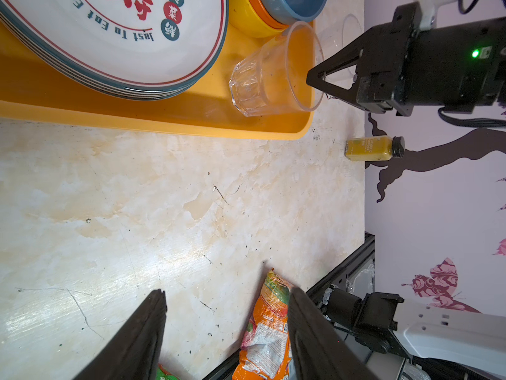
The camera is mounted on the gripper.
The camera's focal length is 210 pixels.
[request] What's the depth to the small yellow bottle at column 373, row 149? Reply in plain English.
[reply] The small yellow bottle at column 373, row 149 appears at a camera distance of 0.474 m.
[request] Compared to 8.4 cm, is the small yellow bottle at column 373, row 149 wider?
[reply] Nope.
